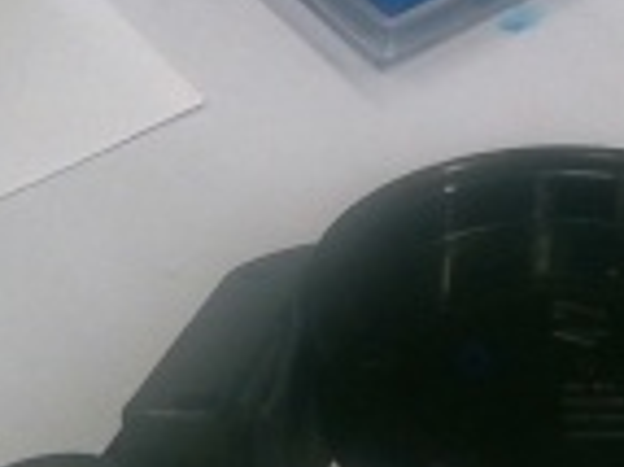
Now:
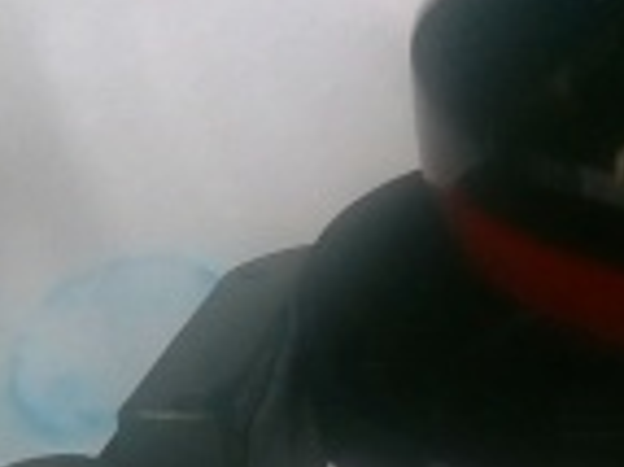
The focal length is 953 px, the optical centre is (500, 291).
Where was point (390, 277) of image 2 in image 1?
on the gripper
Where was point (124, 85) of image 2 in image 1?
out of view
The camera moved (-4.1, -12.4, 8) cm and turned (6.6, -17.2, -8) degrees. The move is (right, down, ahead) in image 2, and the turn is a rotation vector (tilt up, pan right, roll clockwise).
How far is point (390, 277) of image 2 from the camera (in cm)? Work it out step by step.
In image 1: it moves with the camera, so can't triangulate
Depth: about 9.5 cm
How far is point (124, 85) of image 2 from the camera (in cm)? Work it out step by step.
In image 1: out of view, so can't triangulate
Depth: about 22.9 cm
